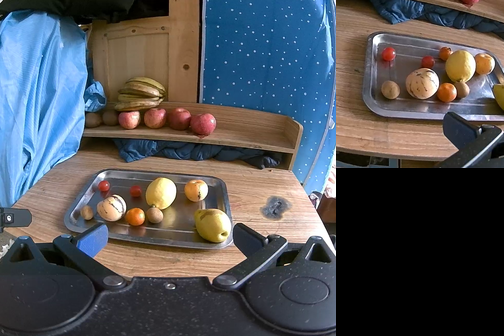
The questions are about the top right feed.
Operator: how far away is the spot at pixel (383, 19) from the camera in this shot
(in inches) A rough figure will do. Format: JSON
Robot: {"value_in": 19}
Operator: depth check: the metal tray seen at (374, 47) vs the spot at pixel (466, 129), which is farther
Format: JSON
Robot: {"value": "metal tray seen at (374, 47)"}
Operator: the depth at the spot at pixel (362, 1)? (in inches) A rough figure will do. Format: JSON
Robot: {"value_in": 20}
